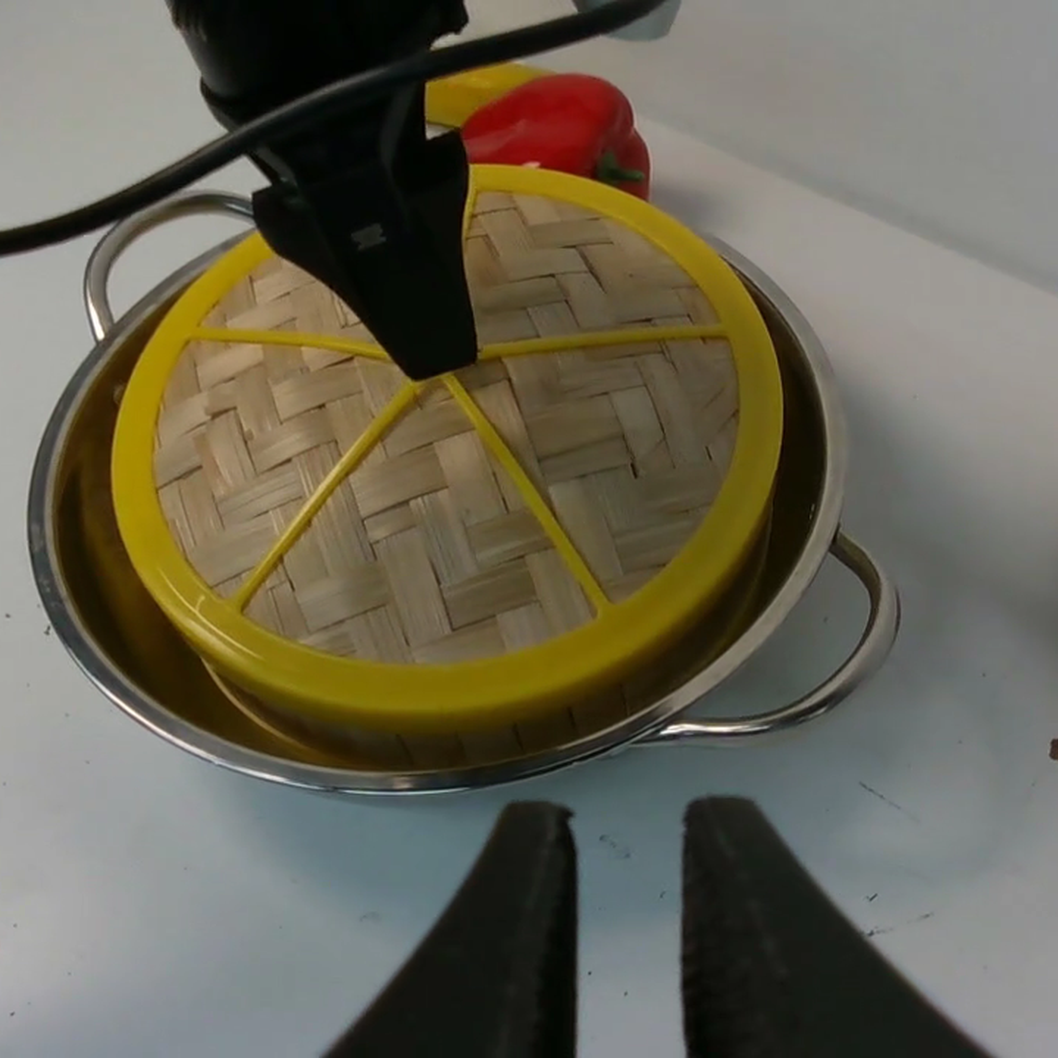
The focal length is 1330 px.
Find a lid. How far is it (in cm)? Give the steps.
Position in the image: (426, 548)
Edges: (131, 559), (773, 358)
Apparent span = √((773 − 131)² + (559 − 358)²) = 673 px
True span ≈ 22.1 cm
Depth = focal length × true span / apparent span = 1330 × 22.1 / 673 = 43.7 cm
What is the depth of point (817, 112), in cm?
63.6
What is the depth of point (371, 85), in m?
0.316
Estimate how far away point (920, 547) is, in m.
0.522
